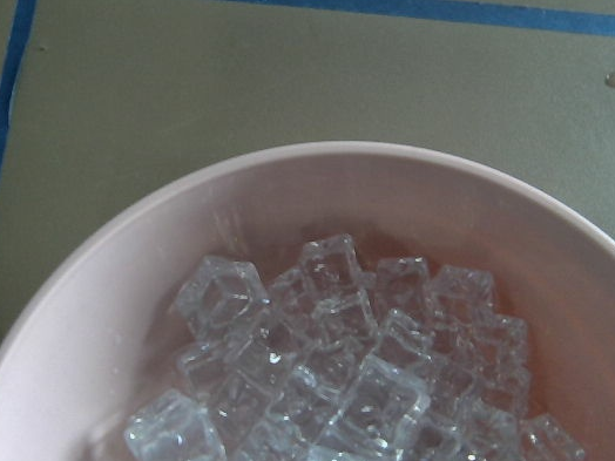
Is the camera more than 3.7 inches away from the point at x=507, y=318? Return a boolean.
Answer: true
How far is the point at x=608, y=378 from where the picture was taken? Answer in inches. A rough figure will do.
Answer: 7 inches, roughly.
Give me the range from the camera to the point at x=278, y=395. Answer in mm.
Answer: I'd estimate 184 millimeters.
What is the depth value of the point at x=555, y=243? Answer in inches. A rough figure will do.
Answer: That's 6 inches.
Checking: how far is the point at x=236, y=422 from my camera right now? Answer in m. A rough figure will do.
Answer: Roughly 0.19 meters.
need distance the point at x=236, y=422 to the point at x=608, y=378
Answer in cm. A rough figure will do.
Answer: My estimate is 12 centimeters.
